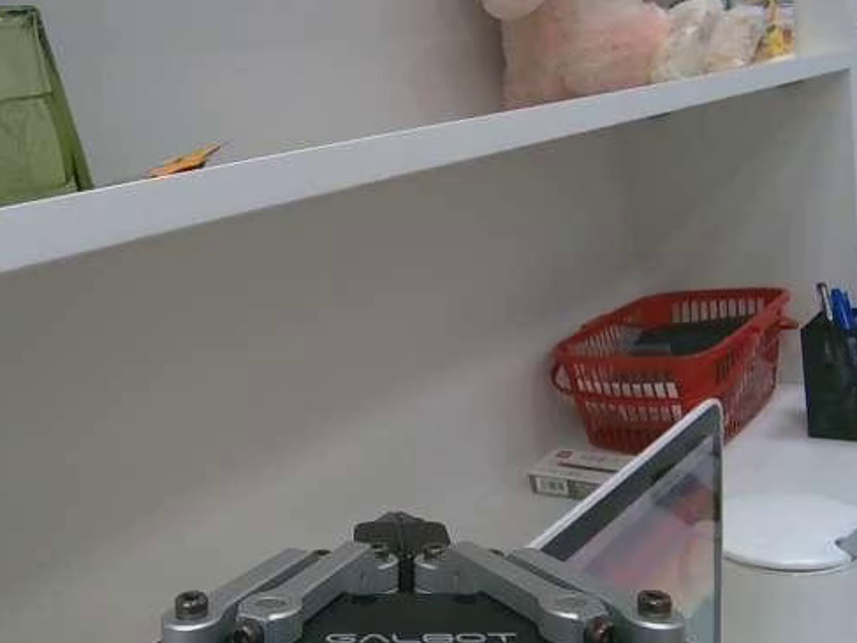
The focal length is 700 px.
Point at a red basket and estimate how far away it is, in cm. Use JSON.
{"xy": [629, 395], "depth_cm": 68.0}
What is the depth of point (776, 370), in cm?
80.2
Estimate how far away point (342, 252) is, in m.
0.578
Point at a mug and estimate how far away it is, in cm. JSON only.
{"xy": [805, 633], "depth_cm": 35.6}
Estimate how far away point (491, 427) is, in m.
0.715
